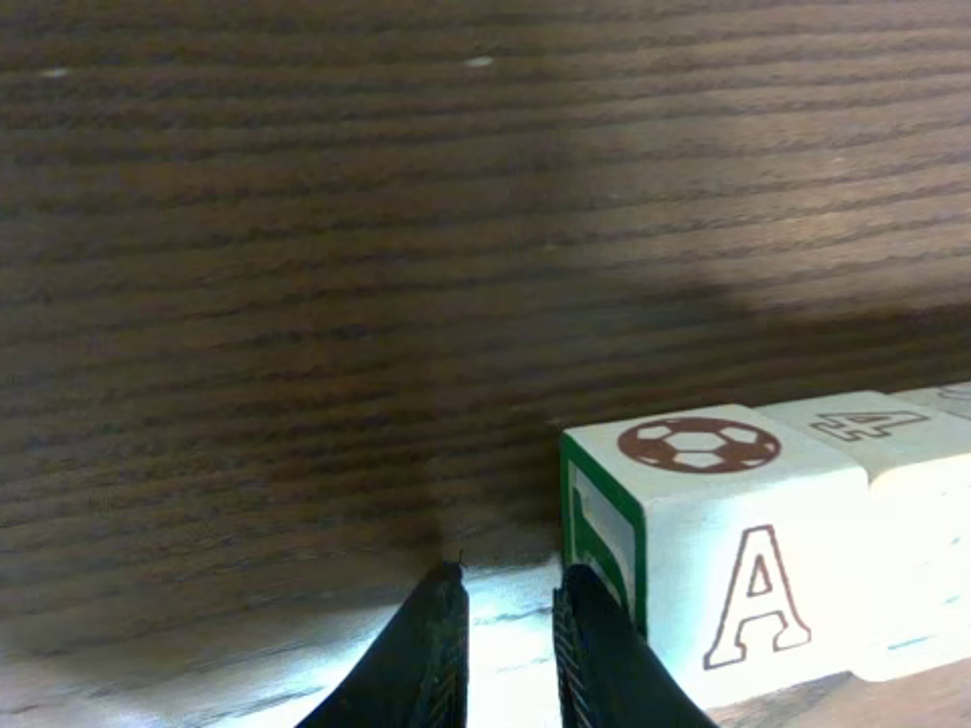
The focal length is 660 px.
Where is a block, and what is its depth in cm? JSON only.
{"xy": [713, 502], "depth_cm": 7.7}
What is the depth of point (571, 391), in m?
0.10
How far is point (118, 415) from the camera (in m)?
0.08
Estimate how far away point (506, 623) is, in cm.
10.5
